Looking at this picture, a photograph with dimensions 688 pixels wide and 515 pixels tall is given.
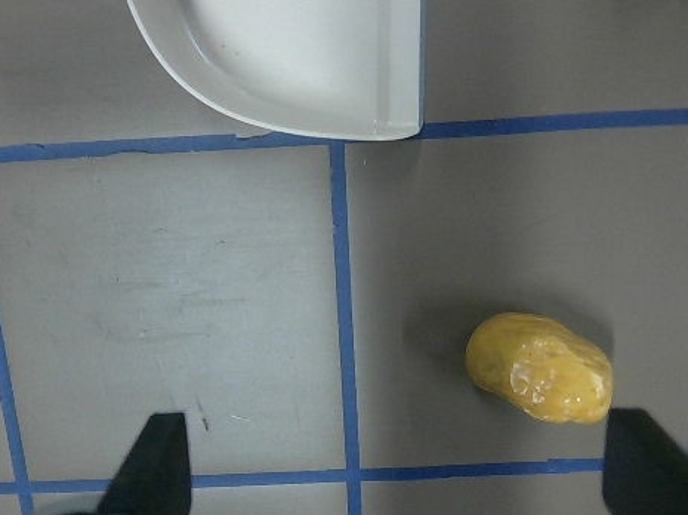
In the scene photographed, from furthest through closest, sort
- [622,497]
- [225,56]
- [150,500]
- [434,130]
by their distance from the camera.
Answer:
[434,130] > [225,56] > [622,497] > [150,500]

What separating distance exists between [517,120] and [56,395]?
0.357m

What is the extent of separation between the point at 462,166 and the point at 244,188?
0.141 metres

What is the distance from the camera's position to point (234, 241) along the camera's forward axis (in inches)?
17.70

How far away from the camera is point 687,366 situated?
1.498 ft

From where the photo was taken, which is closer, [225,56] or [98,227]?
[225,56]

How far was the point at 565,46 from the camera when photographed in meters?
0.432

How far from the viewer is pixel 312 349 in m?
0.458

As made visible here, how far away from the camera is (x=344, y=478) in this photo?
1.540 feet

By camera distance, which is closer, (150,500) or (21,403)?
(150,500)

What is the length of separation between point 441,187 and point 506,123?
0.057 meters

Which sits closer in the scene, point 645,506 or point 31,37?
point 645,506

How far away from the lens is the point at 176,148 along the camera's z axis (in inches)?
17.38

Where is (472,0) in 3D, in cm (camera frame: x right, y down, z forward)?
(8.0, -15.9, 42.8)

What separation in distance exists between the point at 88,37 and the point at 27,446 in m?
0.278

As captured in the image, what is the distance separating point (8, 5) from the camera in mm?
431

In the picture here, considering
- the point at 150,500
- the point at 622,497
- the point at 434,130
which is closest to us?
the point at 150,500

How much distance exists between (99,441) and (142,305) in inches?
4.02

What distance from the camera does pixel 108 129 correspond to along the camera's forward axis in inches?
17.34

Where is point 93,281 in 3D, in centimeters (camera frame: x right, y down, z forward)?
(-16.7, 1.6, 45.4)

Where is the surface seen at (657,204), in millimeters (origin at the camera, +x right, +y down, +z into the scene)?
(202, -34, 444)

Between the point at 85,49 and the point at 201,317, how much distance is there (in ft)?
0.611

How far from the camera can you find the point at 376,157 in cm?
44.2
